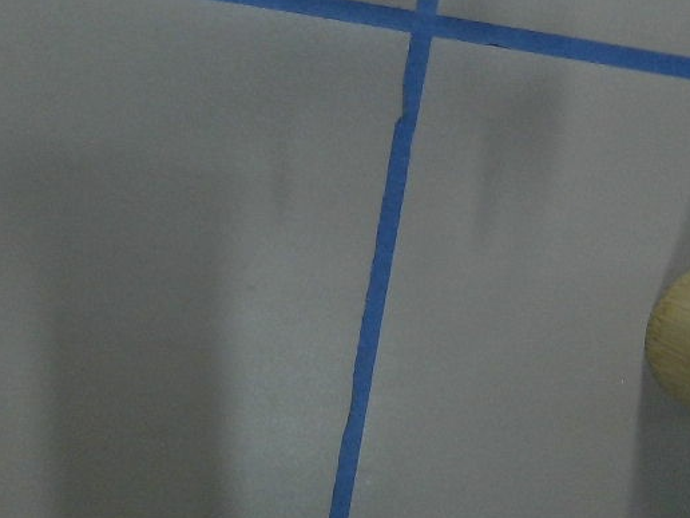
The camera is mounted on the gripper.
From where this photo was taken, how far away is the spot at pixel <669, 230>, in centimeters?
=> 31.0 centimeters
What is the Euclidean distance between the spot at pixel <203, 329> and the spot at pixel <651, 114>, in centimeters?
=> 24.4 centimeters
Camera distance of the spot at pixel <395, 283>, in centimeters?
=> 30.9 centimeters
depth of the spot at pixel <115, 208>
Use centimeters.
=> 29.7 centimeters
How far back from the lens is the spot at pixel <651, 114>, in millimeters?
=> 301 millimeters
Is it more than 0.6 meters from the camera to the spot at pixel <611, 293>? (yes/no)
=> no
